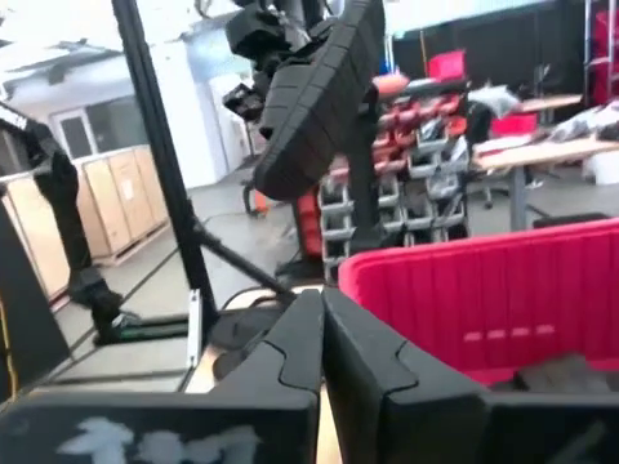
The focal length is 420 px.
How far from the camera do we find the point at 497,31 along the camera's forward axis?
4.48m

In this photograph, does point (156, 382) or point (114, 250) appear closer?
point (156, 382)

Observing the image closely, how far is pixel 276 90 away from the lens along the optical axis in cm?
51.0

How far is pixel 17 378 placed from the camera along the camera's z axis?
2.23 m

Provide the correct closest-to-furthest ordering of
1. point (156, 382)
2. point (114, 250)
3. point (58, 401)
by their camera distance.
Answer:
point (58, 401), point (156, 382), point (114, 250)

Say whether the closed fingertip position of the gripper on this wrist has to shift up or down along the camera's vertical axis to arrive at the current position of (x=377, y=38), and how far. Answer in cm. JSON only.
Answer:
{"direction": "up", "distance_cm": 26.1}

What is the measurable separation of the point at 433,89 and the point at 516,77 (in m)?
2.80

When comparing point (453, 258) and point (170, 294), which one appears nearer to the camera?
point (453, 258)

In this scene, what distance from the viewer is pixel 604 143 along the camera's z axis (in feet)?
7.70

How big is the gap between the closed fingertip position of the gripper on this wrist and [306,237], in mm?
2854

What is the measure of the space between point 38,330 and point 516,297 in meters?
2.68

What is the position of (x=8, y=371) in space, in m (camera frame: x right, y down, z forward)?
(-1.693, 0.787, 2.192)

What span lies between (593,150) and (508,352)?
213.1 cm

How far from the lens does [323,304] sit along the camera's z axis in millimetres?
92

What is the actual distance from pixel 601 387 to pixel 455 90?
7.073 ft

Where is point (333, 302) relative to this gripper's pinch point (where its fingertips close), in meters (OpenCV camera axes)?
(0.003, -0.003, -0.015)

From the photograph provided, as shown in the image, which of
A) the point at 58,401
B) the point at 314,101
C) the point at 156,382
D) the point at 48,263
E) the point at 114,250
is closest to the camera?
the point at 58,401

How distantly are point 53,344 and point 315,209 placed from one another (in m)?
1.88

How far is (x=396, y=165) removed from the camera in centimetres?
240.2

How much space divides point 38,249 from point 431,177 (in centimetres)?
295.0

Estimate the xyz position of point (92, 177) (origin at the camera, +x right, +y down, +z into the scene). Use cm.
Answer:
(-215.0, -54.2, 395.2)

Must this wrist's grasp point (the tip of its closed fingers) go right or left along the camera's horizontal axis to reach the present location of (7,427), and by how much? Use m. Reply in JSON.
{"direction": "left", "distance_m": 0.027}

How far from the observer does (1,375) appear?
216.0 centimetres

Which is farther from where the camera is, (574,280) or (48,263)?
(48,263)

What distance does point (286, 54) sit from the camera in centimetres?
51.0

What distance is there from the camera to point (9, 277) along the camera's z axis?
2.26m

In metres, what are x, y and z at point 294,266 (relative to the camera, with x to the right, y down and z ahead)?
(-0.118, 0.255, 3.120)
